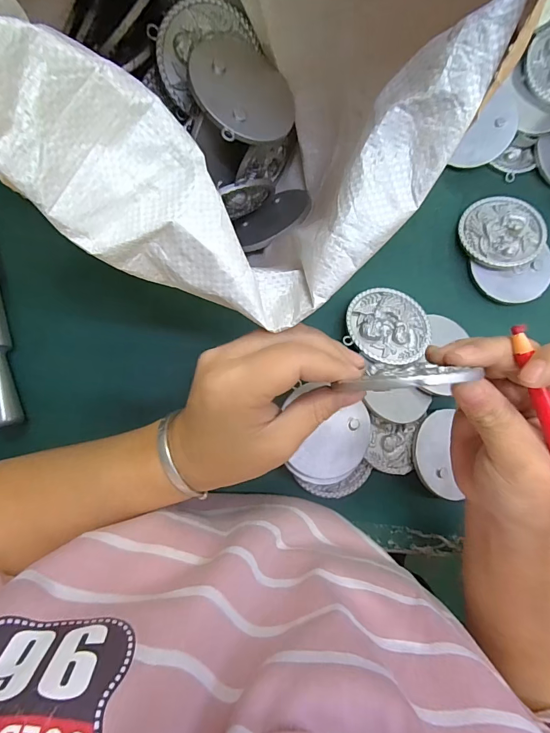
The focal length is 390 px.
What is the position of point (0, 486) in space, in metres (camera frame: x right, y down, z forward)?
(-0.154, 0.068, 0.219)

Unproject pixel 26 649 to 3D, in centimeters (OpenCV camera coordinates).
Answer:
(-9.2, 10.5, 14.4)

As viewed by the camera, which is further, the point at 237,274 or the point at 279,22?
the point at 279,22

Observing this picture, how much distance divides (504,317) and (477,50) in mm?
267

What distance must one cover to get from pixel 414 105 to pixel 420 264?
21.1 cm

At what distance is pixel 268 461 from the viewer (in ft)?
0.68

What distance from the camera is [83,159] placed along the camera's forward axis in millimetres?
156

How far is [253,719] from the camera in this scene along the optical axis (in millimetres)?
142

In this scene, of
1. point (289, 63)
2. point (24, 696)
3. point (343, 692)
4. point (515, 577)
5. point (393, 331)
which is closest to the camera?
point (24, 696)

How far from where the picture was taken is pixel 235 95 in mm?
251

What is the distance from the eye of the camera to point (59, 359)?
32.0 centimetres

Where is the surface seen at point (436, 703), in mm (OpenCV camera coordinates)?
(72, 150, 173)

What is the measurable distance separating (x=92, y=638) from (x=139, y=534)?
0.208 feet

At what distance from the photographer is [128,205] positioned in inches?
6.76

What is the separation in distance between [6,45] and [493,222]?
375 mm

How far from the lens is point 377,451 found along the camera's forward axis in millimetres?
319

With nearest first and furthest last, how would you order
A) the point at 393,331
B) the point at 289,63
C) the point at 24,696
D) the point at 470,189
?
the point at 24,696 < the point at 289,63 < the point at 393,331 < the point at 470,189

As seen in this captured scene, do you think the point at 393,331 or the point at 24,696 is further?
the point at 393,331

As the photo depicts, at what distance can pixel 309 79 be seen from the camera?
10.30 inches

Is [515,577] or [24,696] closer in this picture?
[24,696]

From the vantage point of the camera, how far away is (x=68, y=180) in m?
0.16

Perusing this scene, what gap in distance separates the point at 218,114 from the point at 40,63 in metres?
0.14

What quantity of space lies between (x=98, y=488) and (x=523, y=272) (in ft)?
1.28
